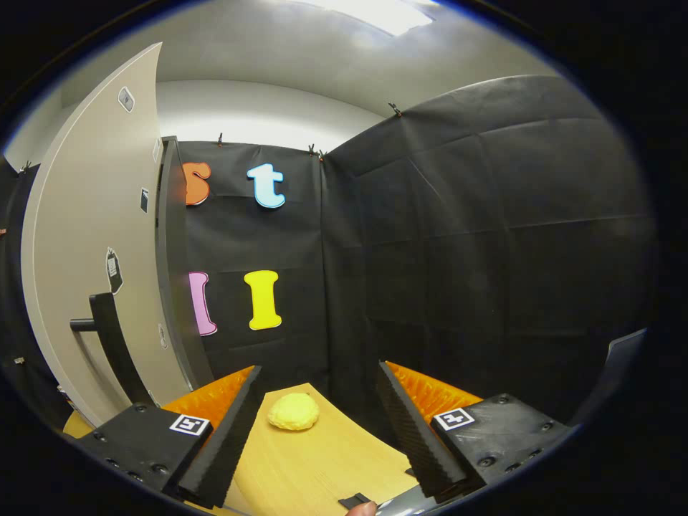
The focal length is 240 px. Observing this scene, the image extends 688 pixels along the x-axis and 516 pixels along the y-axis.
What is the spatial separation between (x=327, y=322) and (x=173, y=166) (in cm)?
99.0

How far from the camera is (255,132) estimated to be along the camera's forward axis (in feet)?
3.340

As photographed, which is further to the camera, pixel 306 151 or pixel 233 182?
pixel 306 151

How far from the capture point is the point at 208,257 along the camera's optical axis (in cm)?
80.1

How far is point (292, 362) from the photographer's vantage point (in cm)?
96.9

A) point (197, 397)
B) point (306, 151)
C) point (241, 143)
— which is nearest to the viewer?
point (197, 397)

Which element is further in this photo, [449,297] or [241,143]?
[241,143]

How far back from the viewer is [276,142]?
1.065 m

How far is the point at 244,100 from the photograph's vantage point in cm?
105.1

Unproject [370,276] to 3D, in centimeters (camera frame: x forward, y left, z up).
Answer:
(89.1, -10.2, -8.0)

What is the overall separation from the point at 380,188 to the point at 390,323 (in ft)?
1.856

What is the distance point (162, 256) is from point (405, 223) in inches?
27.28

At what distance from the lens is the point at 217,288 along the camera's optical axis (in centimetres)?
81.3

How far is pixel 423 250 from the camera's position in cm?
70.0

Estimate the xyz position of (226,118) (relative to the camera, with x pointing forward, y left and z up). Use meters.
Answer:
(0.956, 0.624, 0.908)

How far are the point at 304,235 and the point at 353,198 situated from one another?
29.9 centimetres

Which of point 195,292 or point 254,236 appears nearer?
point 195,292

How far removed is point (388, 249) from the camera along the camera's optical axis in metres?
0.818

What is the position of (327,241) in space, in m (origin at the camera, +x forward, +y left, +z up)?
(1.111, 0.077, 0.092)

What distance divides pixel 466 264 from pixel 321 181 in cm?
86.9

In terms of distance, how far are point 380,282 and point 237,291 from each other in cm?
56.9

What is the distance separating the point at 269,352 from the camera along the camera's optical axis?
0.912m

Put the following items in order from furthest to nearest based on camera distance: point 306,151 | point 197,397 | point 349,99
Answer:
1. point 349,99
2. point 306,151
3. point 197,397
